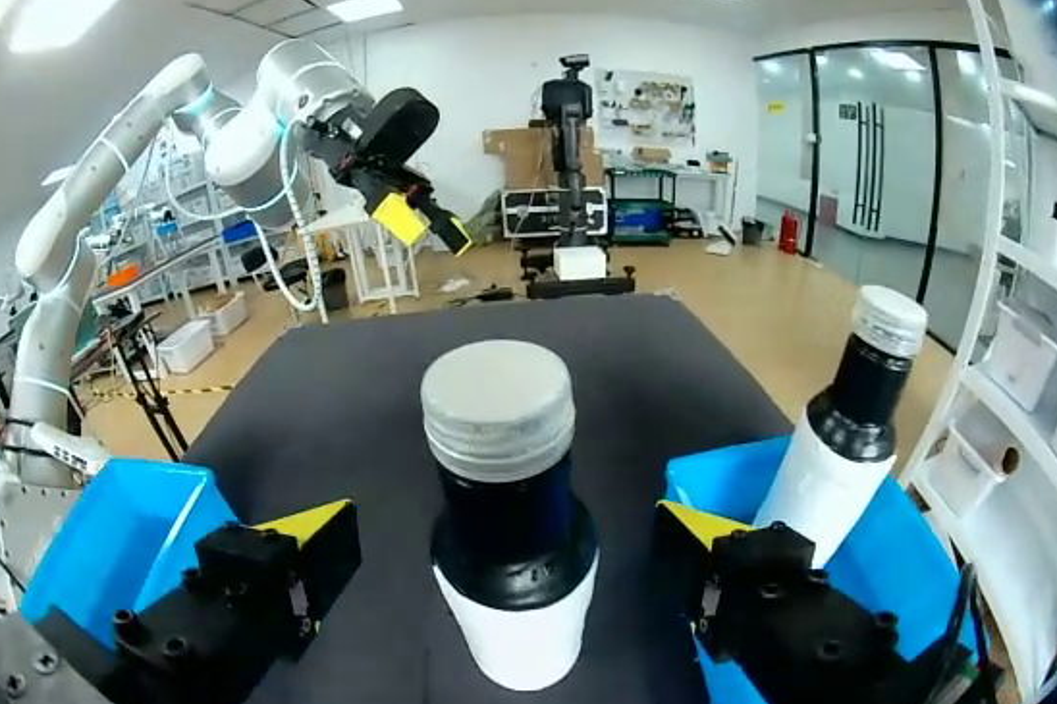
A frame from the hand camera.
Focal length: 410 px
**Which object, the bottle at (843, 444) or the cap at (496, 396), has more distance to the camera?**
bottle

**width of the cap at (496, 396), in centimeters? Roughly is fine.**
4

